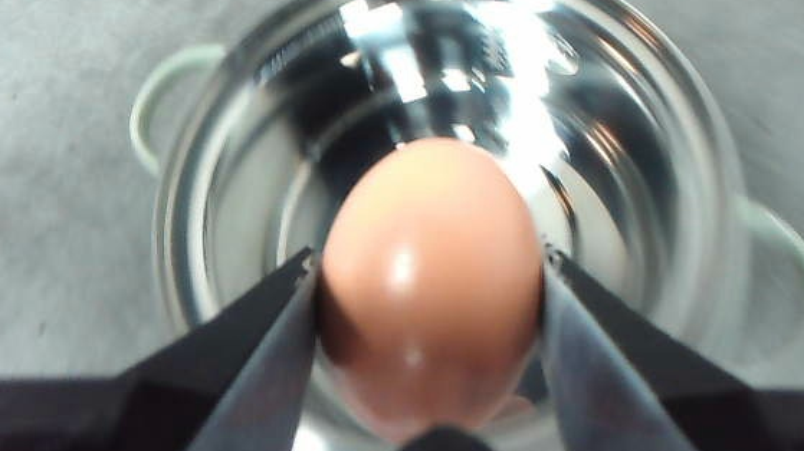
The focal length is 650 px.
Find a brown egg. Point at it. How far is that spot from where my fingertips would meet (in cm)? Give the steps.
Where the fingertips would meet: at (436, 262), depth ≈ 13.4 cm
Brown egg: at (430, 298), depth ≈ 10.4 cm
Forward = object depth - fingertip depth = 10.4 - 13.4 = -3.0 cm
Right of the fingertips ≈ -0.1 cm
Down from the fingertips ≈ 0.0 cm
Total distance = √(forward² + right² + down²) = √((-3.0)² + (-0.1)² + 0.0²) = 3.0 cm
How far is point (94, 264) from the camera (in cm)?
41.0
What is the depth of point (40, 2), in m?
0.513
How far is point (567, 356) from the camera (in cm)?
10.7
